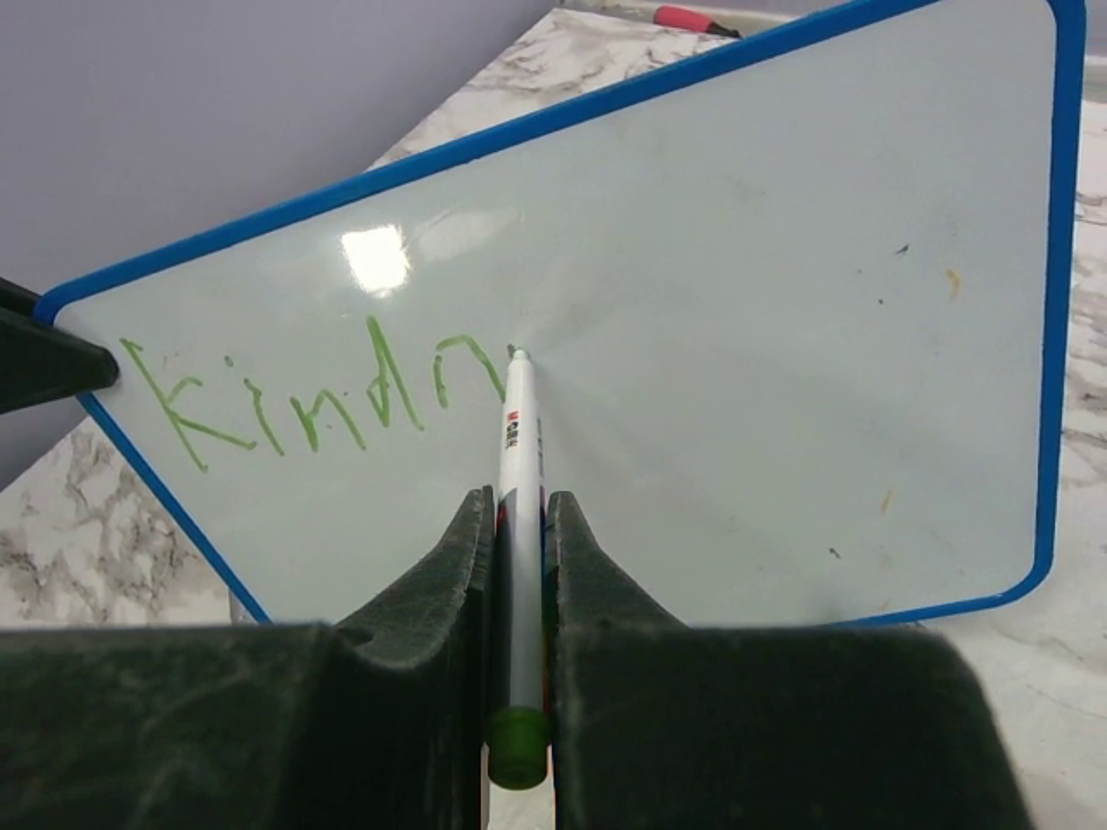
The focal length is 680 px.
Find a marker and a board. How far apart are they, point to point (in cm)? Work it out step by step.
Marker: pixel (516, 661), depth ≈ 9.4 cm
Board: pixel (774, 258), depth ≈ 18.6 cm
Difference in the image plane ≈ 10.1 cm
Depth difference = 18.6 − 9.4 = 9.2 cm
Straight-line distance = √(difference in the image plane² + depth difference²) = √(10.1² + 9.2²) = 13.7 cm
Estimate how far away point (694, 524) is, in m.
0.235
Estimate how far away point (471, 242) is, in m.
0.188
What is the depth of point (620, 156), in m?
0.174
